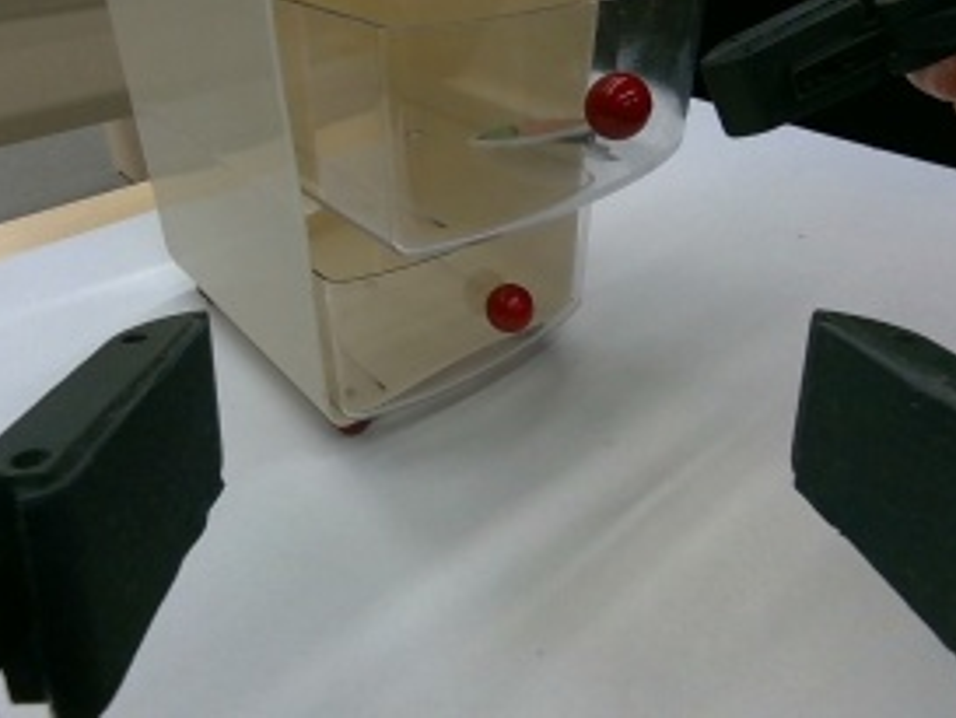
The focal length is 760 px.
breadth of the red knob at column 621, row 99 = 0.016 m
